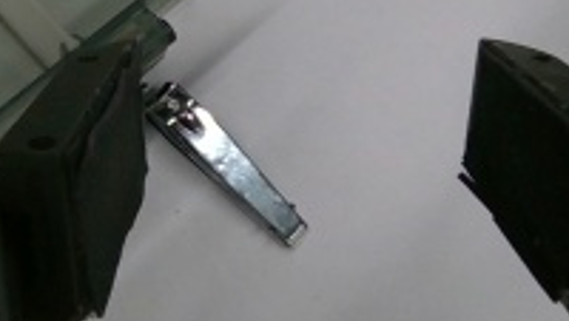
Q: I'd like the distance from the camera to the surface at (237, 89). Answer in mm. Leave out the unit.
A: 180
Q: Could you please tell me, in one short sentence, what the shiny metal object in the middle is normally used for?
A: It is normally used for trimming fingernails and toenails.
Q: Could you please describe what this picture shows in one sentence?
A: A shiny metal nail clipper lies on a pale surface between two dark gripper jaws, with a greenish, glass-like object in the upper left corner.
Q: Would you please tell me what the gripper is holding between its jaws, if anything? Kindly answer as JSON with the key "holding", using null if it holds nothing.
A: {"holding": null}
